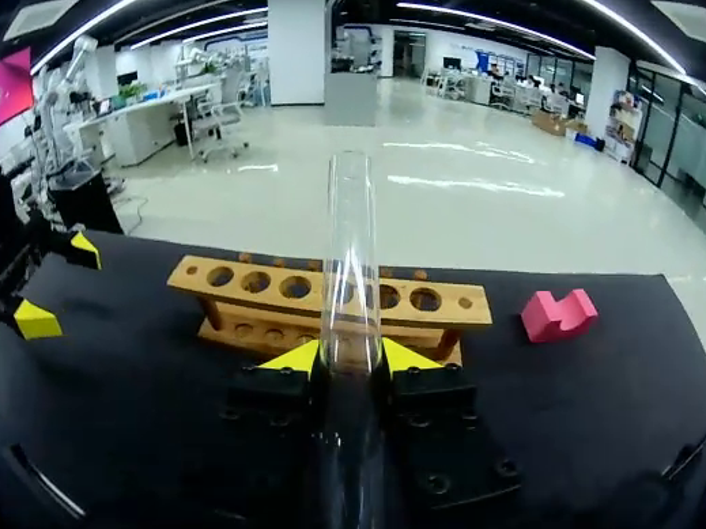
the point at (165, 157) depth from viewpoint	275.0 cm.
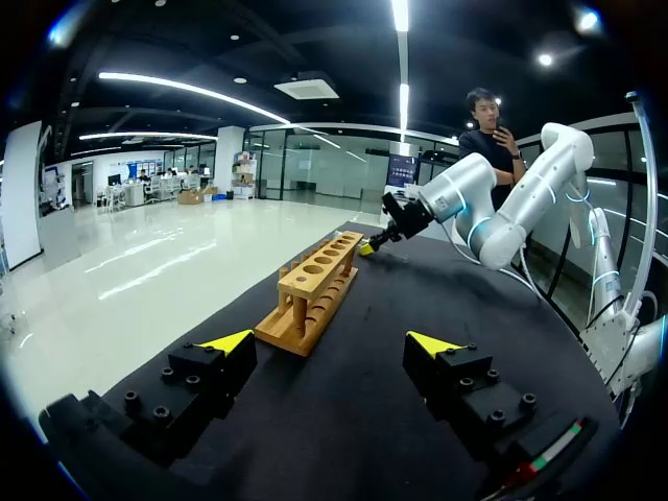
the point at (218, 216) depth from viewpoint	389.6 cm.
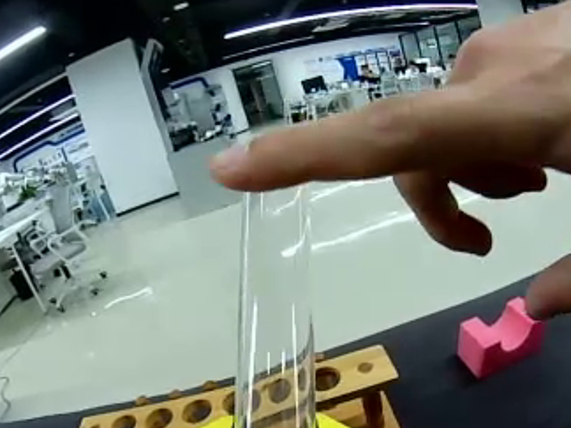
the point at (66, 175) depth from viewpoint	450.5 cm.
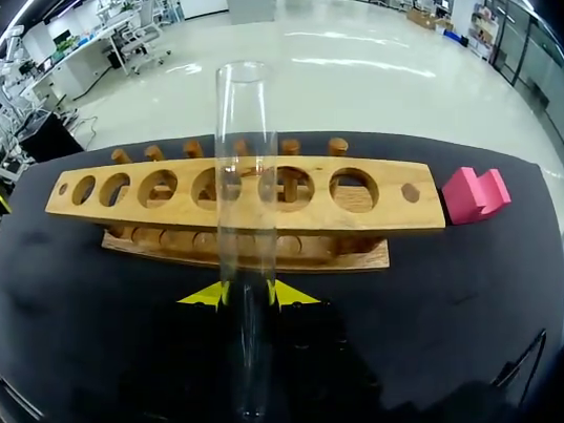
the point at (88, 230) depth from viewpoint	16.7 cm.
